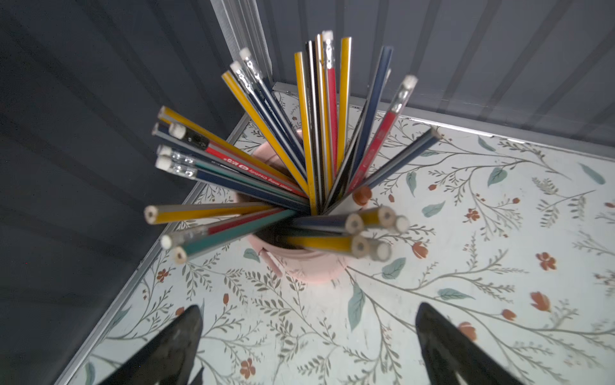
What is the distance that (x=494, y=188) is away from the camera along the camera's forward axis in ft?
0.83

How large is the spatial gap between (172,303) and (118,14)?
0.28 meters

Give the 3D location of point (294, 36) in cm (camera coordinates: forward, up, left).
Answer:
(34.4, 23.1, 2.1)

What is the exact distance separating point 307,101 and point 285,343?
7.99 inches

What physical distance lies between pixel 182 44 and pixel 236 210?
0.26 metres

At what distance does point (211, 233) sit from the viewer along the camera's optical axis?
0.10 metres

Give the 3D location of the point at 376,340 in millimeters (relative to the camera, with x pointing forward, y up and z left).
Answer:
(199, -127, -64)

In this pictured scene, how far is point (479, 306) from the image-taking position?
202 mm

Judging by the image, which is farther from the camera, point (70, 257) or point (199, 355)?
point (70, 257)

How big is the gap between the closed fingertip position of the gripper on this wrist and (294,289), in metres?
0.14

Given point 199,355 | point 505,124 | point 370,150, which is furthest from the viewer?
point 505,124

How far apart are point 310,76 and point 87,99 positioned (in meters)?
0.23

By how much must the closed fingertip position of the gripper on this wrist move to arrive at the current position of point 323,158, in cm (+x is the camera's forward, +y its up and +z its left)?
(6.9, 7.5, -1.2)

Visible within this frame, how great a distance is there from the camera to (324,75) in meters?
0.14

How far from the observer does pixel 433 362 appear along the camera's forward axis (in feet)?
0.27

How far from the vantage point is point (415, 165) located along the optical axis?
0.28 m

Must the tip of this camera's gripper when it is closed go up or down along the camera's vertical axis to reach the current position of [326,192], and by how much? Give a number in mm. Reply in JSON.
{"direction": "up", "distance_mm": 51}

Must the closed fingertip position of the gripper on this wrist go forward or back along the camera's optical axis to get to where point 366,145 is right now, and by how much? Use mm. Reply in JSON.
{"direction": "forward", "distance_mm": 58}

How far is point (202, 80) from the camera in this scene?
12.48 inches

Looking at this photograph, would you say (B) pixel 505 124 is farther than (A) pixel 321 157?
Yes

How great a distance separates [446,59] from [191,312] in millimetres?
368

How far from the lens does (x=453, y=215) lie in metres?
0.24

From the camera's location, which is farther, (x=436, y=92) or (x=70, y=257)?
(x=436, y=92)

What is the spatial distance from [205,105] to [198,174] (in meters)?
0.25

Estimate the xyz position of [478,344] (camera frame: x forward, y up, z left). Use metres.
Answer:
(0.189, -0.124, -0.150)

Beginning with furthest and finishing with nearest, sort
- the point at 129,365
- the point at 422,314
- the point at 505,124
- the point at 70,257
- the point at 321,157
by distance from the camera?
the point at 505,124 > the point at 70,257 > the point at 321,157 > the point at 422,314 > the point at 129,365

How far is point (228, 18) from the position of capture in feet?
1.04
